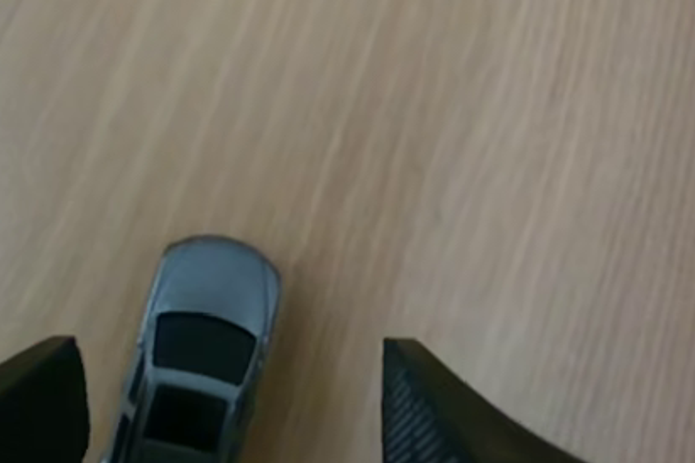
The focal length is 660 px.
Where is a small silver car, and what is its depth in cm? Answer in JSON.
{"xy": [186, 423], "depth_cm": 12.1}
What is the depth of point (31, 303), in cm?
14.3
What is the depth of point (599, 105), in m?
0.168
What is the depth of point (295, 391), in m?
0.146
